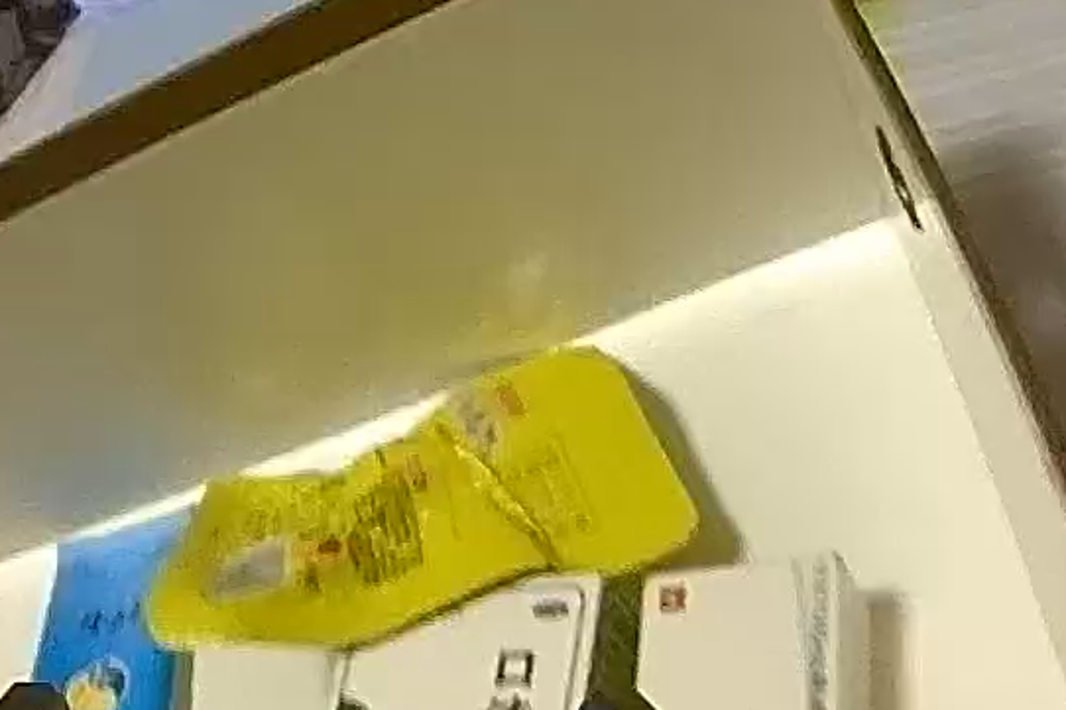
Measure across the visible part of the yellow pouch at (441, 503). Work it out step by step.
Actual size ≈ 11.6 cm
Endpoints: (153, 585), (669, 439)
Apparent size = √((669 − 153)² + (585 − 439)²) = 536 px
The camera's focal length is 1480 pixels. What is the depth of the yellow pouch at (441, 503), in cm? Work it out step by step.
Distance = focal length × actual size / apparent size = 1480 × 11.6 / 536 = 32.0 cm
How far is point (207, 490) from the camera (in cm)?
36.4
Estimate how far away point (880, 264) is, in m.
0.320
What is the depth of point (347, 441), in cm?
37.1
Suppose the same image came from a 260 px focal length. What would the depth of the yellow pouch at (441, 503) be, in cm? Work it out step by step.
Distance = focal length × actual size / apparent size = 260 × 11.6 / 536 = 5.6 cm
